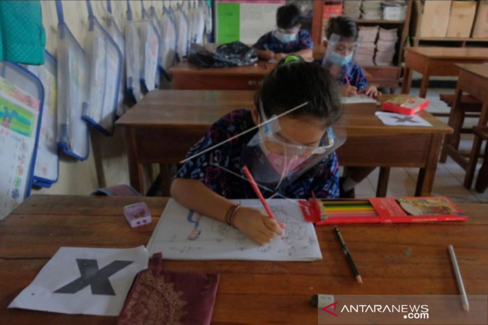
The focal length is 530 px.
How far are the backpack on desk located at [222, 55] and the red pencil case box located at [386, 210] from each other?

165.7 centimetres

How far are the boy's face shield located at [285, 153] and the paper with black x located at [84, 281] from each other?

41.6 centimetres

How far are the drawing notebook located at [231, 240] and the surface at [230, 213] from each other?

6.3 centimetres

How far are the surface at [20, 116] and the surface at [424, 167] from each other?

117.8 centimetres

Can you tell how far the paper with black x located at [84, 281] is from the camera?

85.8 centimetres

what is distance of the red pencil case box located at [386, 210] to the camera

103.0 centimetres

From this vantage point, how far off is the drawing notebook located at [231, 240]?

95.8 centimetres

Is the camera closer to the backpack on desk than to the boy's face shield located at [285, 153]?

No

